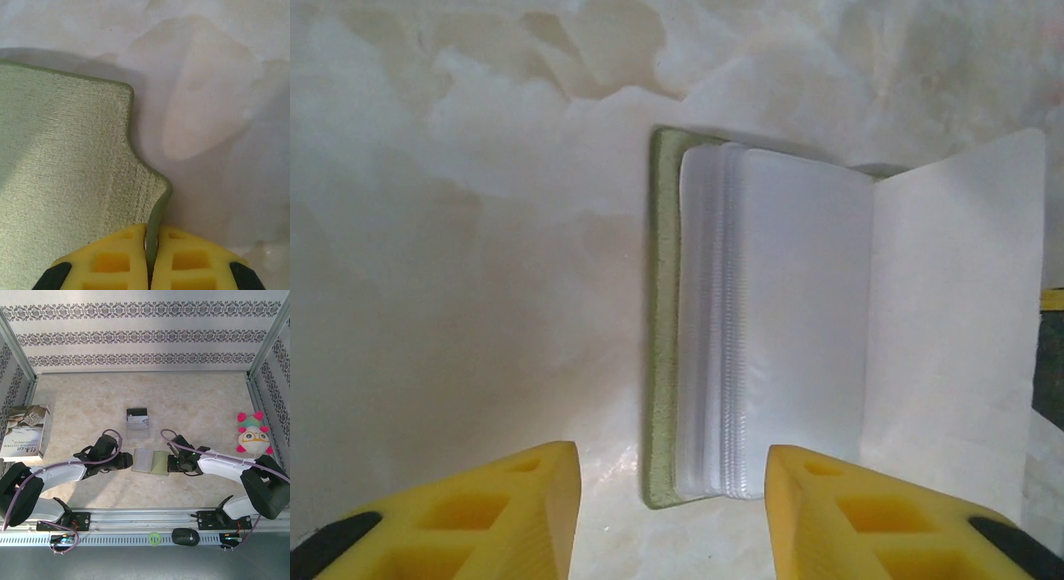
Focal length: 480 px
The olive-tan fabric bifold card holder at <786, 314> — depth (inches)?
=> 5.6 inches
Is the surface at <794, 462> located more distant from the camera compared to the surface at <812, 56>? (yes/no)
=> no
Where along the depth axis is the surface at <490, 319>, counting from the camera (inches)?
=> 4.3 inches
From this vantage point, how far off is the surface at <382, 464> (inches)?
=> 3.8 inches
Say the depth of the surface at <351, 163>. [inches]
=> 3.7 inches
The surface at <990, 117> is how far from the camera (inches)?
=> 9.3 inches
Need depth of the surface at <431, 148> from the camera. [inches]
=> 4.0 inches
